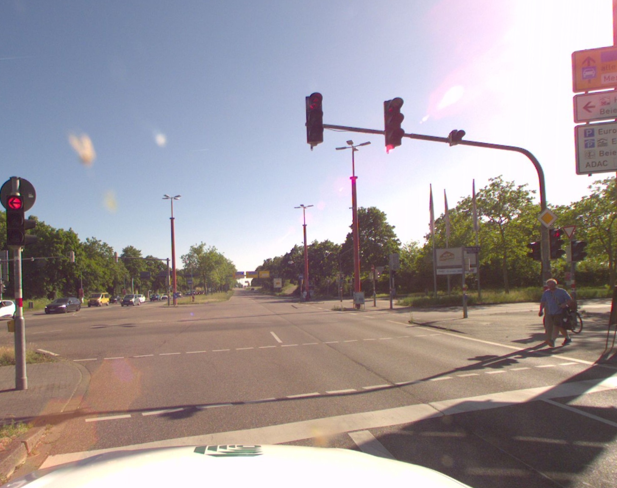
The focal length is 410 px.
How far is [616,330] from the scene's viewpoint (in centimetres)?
1188

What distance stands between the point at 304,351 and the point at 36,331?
12.5 metres

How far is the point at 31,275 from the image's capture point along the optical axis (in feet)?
191

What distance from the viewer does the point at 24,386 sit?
578 cm

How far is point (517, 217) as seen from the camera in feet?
142

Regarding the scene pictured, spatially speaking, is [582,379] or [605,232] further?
[605,232]

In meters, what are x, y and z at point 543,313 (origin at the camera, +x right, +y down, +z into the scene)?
(6.01, 1.91, 12.37)

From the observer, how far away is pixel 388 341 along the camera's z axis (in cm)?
1272

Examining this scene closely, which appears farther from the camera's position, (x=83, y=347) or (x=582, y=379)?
(x=83, y=347)

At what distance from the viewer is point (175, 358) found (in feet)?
30.0

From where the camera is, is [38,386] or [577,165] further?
[577,165]

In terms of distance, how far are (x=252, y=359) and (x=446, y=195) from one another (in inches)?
1368

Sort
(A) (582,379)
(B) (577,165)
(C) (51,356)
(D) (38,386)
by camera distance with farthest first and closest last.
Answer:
(B) (577,165)
(C) (51,356)
(A) (582,379)
(D) (38,386)

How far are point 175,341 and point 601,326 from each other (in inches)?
592

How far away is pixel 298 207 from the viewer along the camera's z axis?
57164 mm

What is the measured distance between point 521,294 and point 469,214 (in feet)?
28.6

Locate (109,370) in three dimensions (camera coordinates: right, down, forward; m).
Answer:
(-4.03, 2.51, 7.52)

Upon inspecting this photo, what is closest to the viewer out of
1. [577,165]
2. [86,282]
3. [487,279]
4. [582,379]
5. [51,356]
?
[582,379]

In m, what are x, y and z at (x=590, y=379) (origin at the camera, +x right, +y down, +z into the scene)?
(4.45, 2.23, 7.62)

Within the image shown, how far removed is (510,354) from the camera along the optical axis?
34.6ft

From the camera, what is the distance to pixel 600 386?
282 inches

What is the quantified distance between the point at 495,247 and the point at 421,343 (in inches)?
1230

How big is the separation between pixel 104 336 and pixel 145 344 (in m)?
3.50
